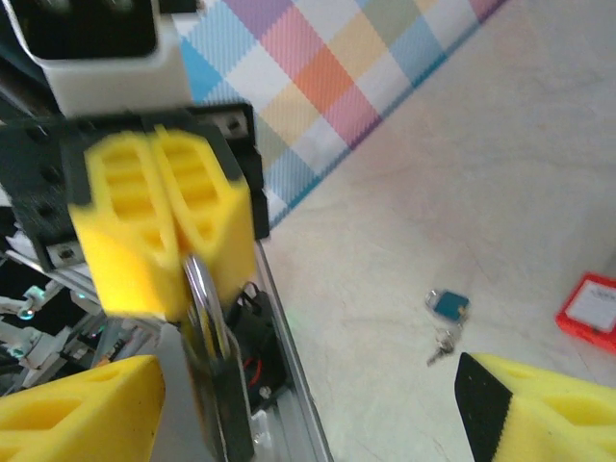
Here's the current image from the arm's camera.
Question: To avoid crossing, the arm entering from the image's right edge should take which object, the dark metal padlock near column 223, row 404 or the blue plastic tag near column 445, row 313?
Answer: the blue plastic tag

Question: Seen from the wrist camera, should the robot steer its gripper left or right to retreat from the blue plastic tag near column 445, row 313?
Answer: left

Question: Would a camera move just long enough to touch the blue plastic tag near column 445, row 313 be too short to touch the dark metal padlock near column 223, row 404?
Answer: no

